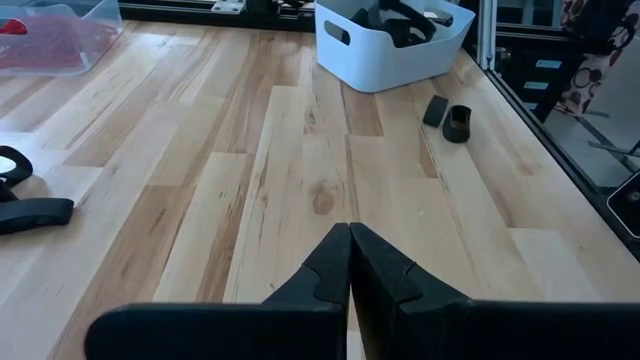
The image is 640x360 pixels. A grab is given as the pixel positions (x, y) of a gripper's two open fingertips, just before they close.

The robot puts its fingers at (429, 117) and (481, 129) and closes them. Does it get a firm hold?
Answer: Yes

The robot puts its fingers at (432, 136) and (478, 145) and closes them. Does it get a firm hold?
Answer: No

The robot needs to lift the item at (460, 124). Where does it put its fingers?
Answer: [[433, 122], [476, 131]]

